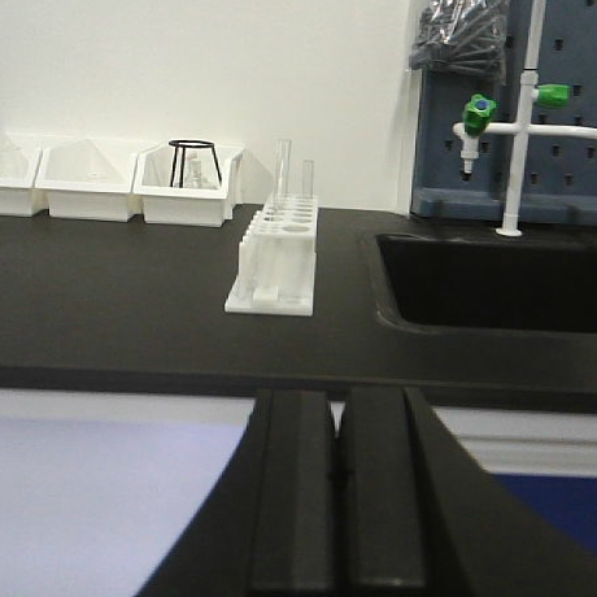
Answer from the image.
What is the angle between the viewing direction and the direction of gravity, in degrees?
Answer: 69
